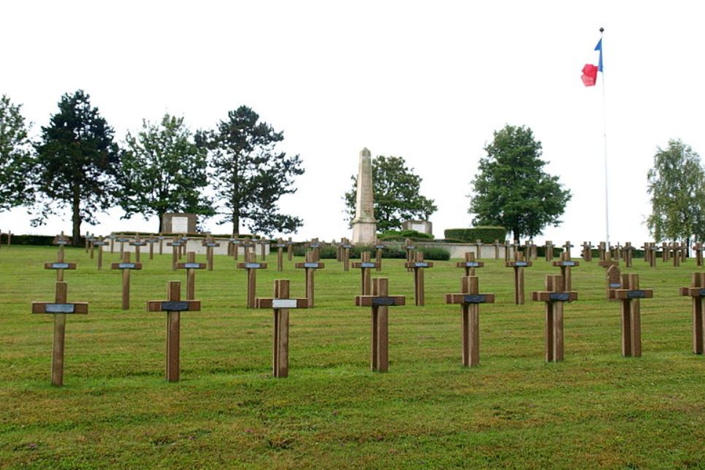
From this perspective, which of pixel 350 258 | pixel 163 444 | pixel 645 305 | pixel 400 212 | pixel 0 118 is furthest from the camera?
pixel 400 212

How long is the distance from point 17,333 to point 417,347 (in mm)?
5553

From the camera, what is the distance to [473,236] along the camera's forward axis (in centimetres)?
4168

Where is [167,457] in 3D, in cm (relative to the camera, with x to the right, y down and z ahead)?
(-135, 163, 493)

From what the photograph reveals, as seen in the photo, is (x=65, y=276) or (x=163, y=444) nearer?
(x=163, y=444)

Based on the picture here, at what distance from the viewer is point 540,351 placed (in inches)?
342

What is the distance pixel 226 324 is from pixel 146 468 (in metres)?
5.66

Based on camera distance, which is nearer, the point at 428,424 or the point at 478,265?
the point at 428,424

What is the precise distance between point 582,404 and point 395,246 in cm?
2642

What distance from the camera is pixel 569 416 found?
19.6 feet

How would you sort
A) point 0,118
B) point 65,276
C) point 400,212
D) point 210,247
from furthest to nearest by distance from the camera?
point 400,212
point 0,118
point 210,247
point 65,276

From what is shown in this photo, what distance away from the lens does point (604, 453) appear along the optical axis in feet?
17.0

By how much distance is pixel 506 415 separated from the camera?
593 centimetres

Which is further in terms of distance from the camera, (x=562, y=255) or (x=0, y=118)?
(x=0, y=118)

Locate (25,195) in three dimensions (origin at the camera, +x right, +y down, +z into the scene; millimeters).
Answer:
(-22784, -2768, 47015)

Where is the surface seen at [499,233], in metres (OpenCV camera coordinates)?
(9.17, -0.11, 41.90)

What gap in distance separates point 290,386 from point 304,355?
5.09 feet

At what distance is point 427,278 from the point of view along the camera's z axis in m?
19.8

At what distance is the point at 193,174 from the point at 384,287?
46278mm

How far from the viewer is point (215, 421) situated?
5.62m

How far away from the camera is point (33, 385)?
6634mm

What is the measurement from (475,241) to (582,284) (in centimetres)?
2174

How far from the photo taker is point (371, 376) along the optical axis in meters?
7.09
